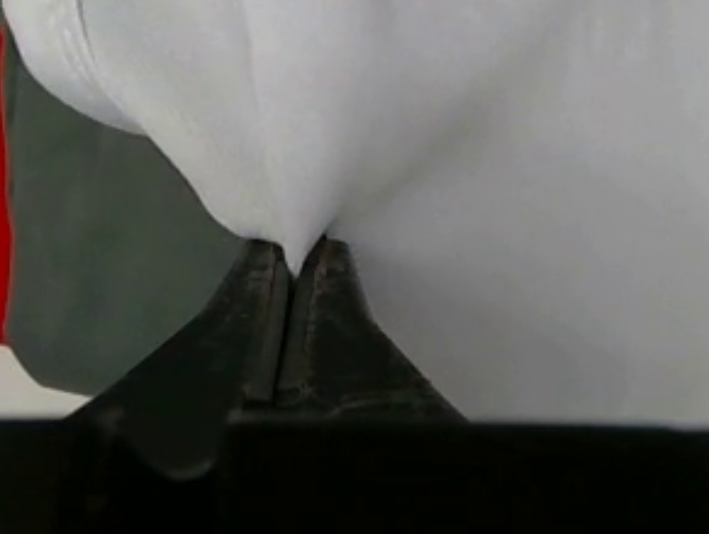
Depth-wise, which is further back, point (235, 110) or point (225, 301)?
A) point (225, 301)
B) point (235, 110)

B

Judge whether point (498, 457) lies more than 8 centimetres away from the camera.
A) No
B) Yes

A

Work out how far point (447, 235) is from the camera's viewpoint.
A) 17.4 centimetres
B) 9.0 centimetres

A

Guess how far point (257, 374) is from the lens.
A) 9.3 centimetres
B) 4.6 centimetres

A

distance from camera to point (171, 227)?
A) 33.6 centimetres
B) 62.3 centimetres
C) 115.6 centimetres
D) 18.1 centimetres

A

